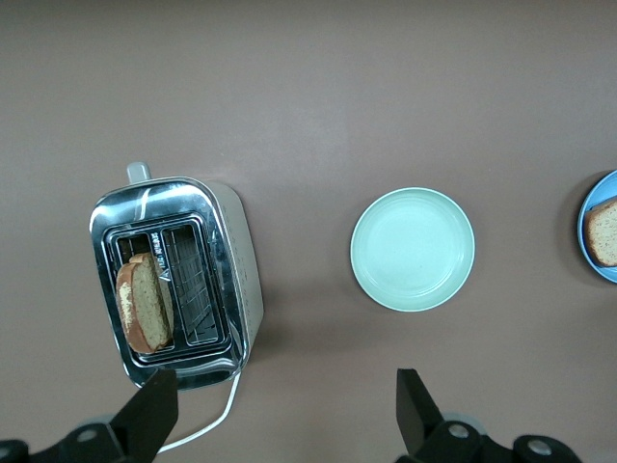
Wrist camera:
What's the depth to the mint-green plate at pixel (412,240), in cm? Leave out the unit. 60.6
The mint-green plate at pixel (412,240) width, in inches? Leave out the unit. 7.7
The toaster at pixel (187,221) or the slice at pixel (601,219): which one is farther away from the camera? slice
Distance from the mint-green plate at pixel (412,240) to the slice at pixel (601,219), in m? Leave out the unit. 0.301
